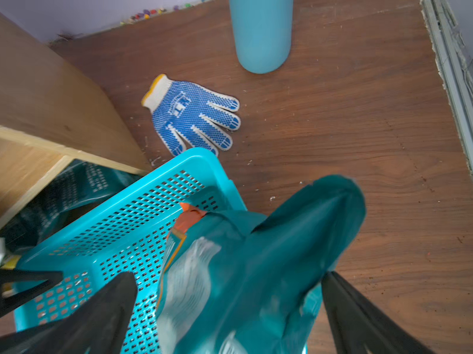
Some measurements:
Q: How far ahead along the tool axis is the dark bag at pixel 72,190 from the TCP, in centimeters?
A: 20.5 cm.
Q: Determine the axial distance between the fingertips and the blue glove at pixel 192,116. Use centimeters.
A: 33.1 cm.
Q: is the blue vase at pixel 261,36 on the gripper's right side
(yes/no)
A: Yes.
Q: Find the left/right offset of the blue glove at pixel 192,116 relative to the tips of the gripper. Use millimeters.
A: Left by 65 mm.
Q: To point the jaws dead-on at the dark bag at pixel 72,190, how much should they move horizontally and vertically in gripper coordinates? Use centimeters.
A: Left by 24.2 cm / down by 7.4 cm.
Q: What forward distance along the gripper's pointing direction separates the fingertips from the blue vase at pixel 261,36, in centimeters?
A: 29.3 cm.
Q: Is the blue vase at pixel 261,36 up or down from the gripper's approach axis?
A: Up.
